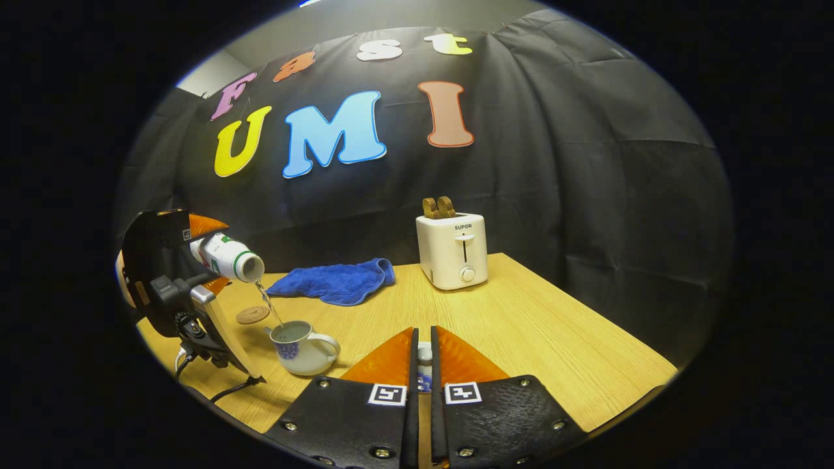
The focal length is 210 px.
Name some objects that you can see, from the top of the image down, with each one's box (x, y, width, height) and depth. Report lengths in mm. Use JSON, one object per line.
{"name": "orange letter", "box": [418, 81, 56, 66], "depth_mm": 600}
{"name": "blue letter", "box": [283, 91, 103, 87], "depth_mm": 558}
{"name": "white toaster", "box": [416, 212, 71, 79], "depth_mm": 406}
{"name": "blue cloth", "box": [266, 258, 129, 48], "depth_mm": 476}
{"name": "round wooden coaster", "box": [236, 306, 33, 18], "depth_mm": 327}
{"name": "white mug", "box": [270, 320, 71, 56], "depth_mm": 176}

